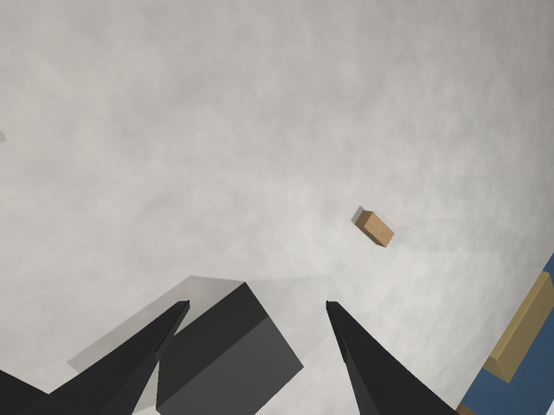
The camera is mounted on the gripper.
Say the depth of the box located at x=225, y=360.
Answer:
Somewhere near 9.3 inches.
The point at x=38, y=301 and the point at x=389, y=70: which is further from the camera?
Answer:
The point at x=389, y=70 lies farther out.
Check: the point at x=438, y=360 nearer than 30 inches to camera? True or false?
Answer:
True.
